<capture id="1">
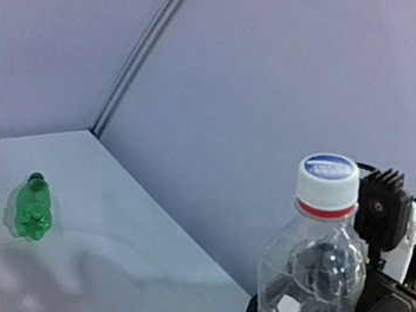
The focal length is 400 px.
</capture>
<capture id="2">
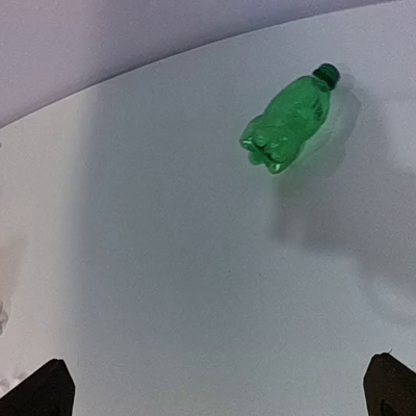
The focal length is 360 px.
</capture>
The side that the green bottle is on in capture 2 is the right.
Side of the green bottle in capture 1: left.
